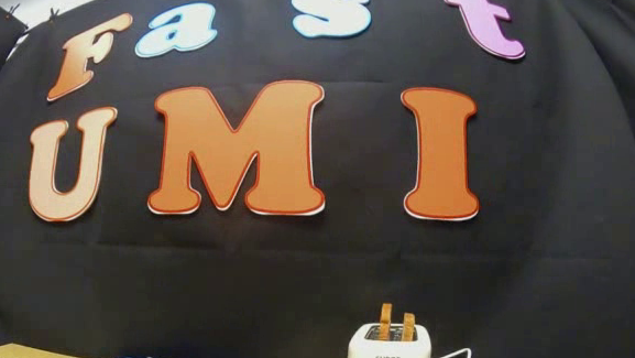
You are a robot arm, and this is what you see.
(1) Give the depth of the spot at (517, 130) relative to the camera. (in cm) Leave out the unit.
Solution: 61.5
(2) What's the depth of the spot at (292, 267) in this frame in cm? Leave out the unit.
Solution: 60.9
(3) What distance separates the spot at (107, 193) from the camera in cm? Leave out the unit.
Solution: 66.4
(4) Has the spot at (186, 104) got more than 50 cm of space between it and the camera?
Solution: Yes
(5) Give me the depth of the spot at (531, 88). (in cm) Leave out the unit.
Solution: 63.6
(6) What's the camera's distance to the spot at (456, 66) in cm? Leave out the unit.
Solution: 67.9
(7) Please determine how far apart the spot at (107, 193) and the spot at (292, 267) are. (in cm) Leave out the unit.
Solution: 44.3
